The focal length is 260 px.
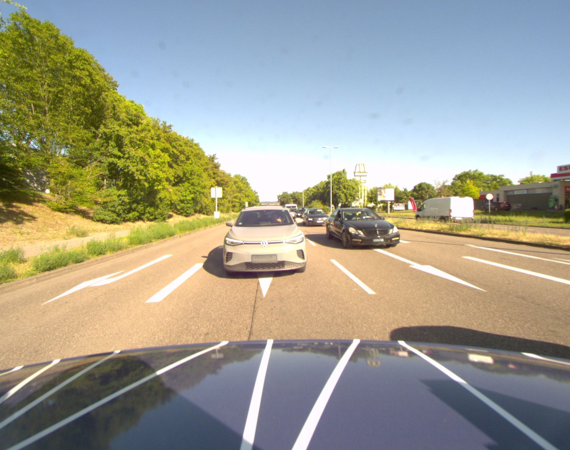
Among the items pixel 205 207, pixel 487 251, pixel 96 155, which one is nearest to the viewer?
pixel 487 251

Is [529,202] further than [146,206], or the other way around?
[529,202]

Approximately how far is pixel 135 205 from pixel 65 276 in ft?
42.8

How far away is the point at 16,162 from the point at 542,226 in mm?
36377

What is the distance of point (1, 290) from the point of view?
16.6 feet

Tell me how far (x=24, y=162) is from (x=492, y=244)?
2147 cm

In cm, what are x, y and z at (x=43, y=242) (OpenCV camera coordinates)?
(-1045, 77, 1046)

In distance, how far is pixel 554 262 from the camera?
24.1 feet

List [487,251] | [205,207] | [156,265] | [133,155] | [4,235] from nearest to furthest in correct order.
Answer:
[156,265]
[487,251]
[4,235]
[133,155]
[205,207]

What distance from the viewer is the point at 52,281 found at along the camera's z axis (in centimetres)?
606

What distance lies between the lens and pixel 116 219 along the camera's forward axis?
53.7 ft

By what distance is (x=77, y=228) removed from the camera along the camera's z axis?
1356cm

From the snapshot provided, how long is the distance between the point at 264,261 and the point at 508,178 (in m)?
85.5

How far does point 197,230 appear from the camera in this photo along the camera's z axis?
1864 centimetres

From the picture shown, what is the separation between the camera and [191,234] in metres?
16.8

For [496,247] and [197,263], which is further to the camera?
[496,247]

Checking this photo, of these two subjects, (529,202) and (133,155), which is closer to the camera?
(133,155)

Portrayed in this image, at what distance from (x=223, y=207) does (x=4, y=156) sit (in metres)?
45.7

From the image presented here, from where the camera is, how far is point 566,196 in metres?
43.5

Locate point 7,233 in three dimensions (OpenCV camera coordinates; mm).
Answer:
(-11855, 358, 10239)

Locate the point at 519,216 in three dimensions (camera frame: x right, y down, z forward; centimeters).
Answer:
(2592, -99, 2995)

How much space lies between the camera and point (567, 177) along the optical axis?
37790 millimetres

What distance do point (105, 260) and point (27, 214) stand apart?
8951 mm
